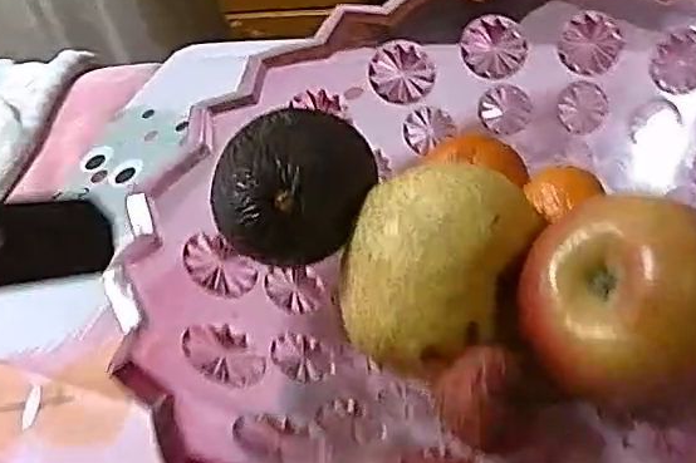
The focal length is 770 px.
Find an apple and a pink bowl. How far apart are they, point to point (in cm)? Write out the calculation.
Apple: pixel (623, 294), depth ≈ 21.3 cm
Pink bowl: pixel (686, 95), depth ≈ 30.3 cm
Offset in the image plane ≈ 9.9 cm
Depth offset = 30.3 - 21.3 = 9.0 cm
Distance = sqrt(offset in the image plane^2 + depth offset^2) = sqrt(9.9^2 + 9.0^2) = 13.4 cm
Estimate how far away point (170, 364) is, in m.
0.226
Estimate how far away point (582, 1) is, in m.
0.320
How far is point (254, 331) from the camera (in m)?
0.264
